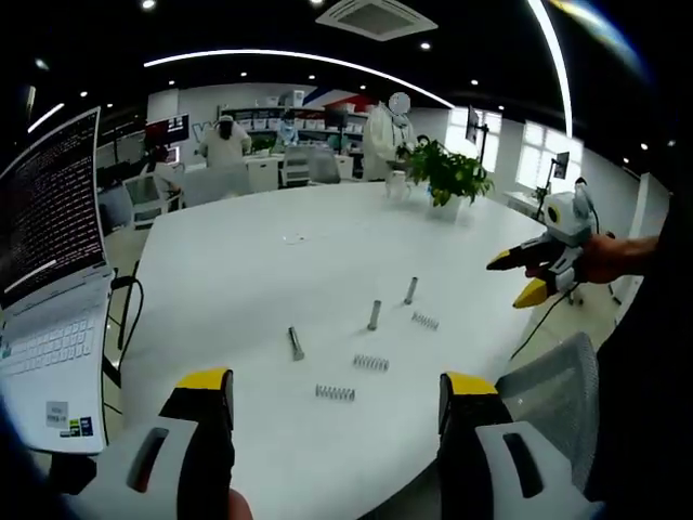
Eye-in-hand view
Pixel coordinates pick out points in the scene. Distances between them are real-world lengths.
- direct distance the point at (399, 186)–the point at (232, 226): 81.7 cm
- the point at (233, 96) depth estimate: 397.1 cm
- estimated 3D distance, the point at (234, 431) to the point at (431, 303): 41.7 cm
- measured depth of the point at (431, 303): 44.5 cm
